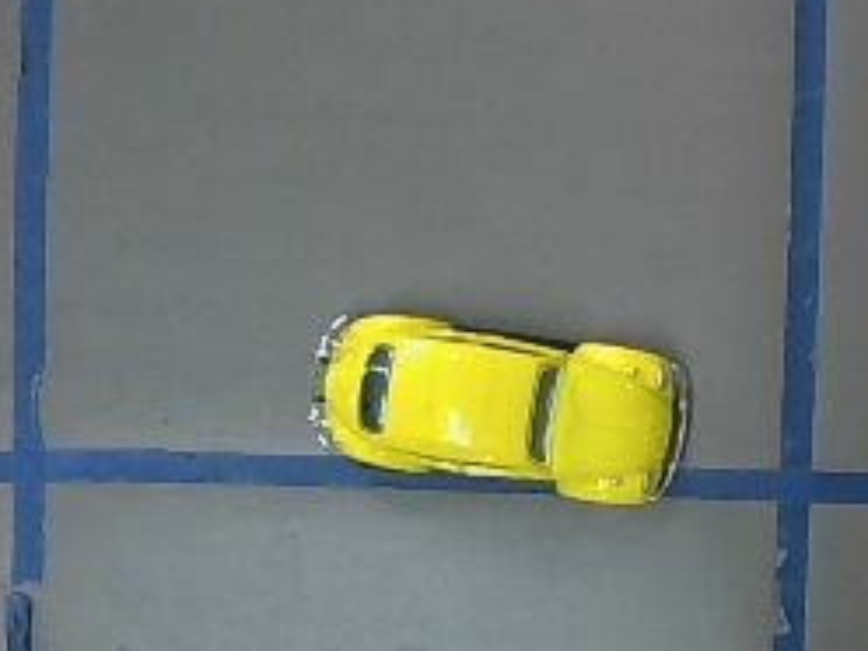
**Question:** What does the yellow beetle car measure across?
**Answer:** 4.0 centimeters.

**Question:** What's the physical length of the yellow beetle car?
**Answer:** 11.2 centimeters.

